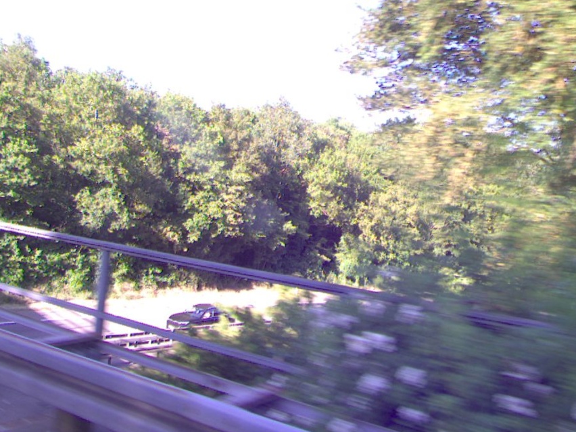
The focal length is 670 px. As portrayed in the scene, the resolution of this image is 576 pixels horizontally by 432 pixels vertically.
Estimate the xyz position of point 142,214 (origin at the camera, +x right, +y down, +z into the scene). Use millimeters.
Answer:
(-11587, -93, 54948)

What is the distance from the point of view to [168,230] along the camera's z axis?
52.4m

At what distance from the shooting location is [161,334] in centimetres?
3516

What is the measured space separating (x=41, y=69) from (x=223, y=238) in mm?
22343

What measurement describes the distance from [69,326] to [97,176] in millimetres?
14622

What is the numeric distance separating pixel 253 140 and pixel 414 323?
57.6 m

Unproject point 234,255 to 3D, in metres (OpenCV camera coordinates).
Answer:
(-5.16, 3.68, 65.46)

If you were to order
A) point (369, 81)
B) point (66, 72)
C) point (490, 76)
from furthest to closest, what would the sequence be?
point (66, 72) → point (369, 81) → point (490, 76)

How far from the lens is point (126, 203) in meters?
57.1

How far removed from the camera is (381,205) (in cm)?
7747

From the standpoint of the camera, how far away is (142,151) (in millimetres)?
52104

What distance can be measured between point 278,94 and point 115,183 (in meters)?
28.2

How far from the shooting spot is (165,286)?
54.6 metres

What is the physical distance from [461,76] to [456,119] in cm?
621

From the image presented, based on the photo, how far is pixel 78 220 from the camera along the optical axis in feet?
161

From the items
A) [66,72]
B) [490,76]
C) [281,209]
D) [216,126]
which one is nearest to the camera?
[490,76]

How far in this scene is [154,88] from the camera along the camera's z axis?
68124 mm

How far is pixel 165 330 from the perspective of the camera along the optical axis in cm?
3537

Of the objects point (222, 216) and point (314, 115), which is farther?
point (314, 115)

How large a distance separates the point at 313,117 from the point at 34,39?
2827cm

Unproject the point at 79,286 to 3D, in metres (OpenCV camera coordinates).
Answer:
(-14.34, 4.72, 47.42)

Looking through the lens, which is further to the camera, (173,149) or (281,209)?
(281,209)
